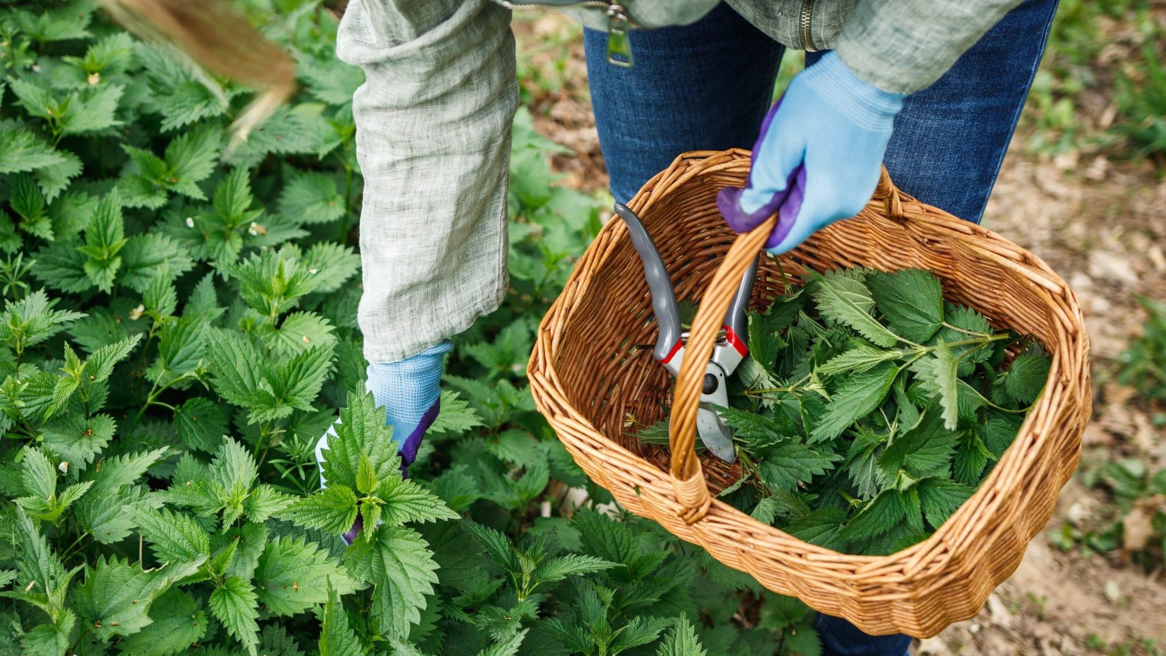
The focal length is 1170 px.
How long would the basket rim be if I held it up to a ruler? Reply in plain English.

It comes to about 14.5 inches.

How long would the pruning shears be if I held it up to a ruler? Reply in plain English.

It comes to about 8.6 inches.

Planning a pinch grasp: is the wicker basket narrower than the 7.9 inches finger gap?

No.

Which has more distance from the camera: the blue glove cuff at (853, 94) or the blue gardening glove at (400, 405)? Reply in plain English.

That would be the blue gardening glove.

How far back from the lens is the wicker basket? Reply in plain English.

Around 29.2 inches.

